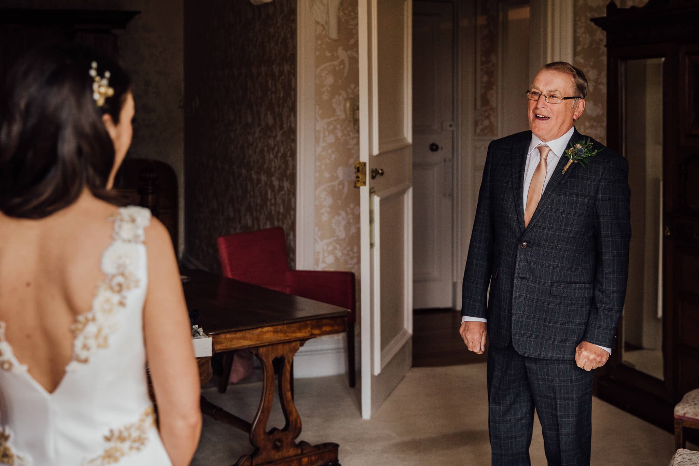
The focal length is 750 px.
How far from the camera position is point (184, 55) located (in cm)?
765

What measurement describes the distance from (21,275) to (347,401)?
3061mm

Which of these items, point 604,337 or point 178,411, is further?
point 604,337

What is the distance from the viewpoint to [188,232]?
770 centimetres

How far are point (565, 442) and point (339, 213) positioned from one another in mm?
2518

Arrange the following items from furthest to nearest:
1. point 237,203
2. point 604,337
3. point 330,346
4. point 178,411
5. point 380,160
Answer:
point 237,203
point 330,346
point 380,160
point 604,337
point 178,411

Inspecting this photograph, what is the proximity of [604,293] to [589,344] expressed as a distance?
0.52ft

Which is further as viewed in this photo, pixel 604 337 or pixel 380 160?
pixel 380 160

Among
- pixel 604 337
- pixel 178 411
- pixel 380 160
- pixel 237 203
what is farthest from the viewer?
pixel 237 203

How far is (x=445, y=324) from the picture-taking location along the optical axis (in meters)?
5.80

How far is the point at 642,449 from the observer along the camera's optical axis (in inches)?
133

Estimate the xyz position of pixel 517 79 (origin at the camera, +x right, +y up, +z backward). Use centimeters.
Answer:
(135, 124, -604)

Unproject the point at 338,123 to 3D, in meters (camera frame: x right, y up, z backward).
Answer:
(-0.06, 0.66, -4.54)

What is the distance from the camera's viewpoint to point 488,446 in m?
3.44

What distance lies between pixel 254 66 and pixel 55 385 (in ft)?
14.4

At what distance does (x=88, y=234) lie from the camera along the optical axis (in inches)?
46.5

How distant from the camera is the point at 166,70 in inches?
300

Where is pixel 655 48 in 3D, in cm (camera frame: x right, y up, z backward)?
(143, 86, -349)

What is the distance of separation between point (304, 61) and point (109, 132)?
3.35 m

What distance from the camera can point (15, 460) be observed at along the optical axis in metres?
1.28

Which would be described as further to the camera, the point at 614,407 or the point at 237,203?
the point at 237,203

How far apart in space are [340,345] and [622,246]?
2643 millimetres

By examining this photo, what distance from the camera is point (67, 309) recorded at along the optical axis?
120 centimetres
